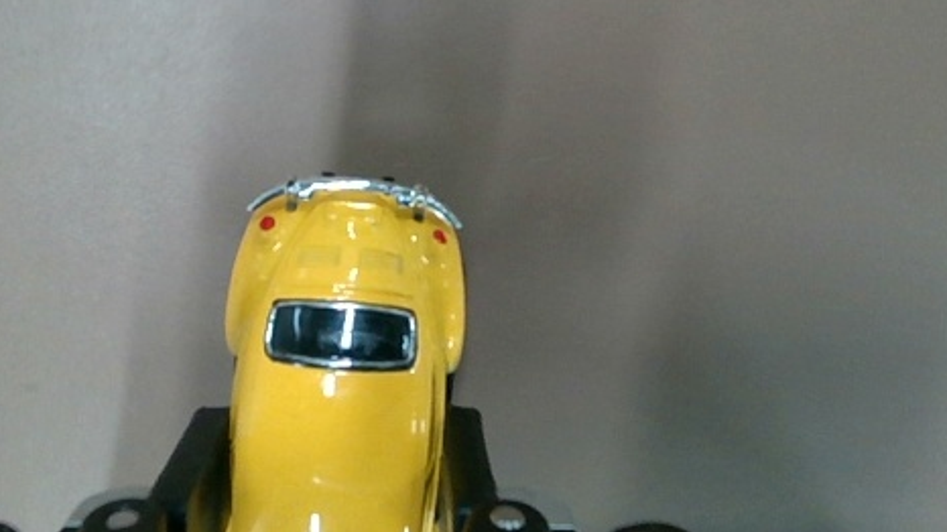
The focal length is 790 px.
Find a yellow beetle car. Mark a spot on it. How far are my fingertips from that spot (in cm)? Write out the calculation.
Where the fingertips would meet: pixel (334, 452), depth ≈ 16.4 cm
Yellow beetle car: pixel (344, 313), depth ≈ 14.4 cm
Forward = object depth − fingertip depth = 14.4 − 16.4 = -2.0 cm
Right of the fingertips ≈ 0.3 cm
Down from the fingertips ≈ -3.3 cm
Distance = √(forward² + right² + down²) = √((-2.0)² + 0.3² + (-3.3)²) = 3.9 cm
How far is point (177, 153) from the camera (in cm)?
23.9
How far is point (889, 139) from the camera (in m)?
0.26
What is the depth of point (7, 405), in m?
0.25
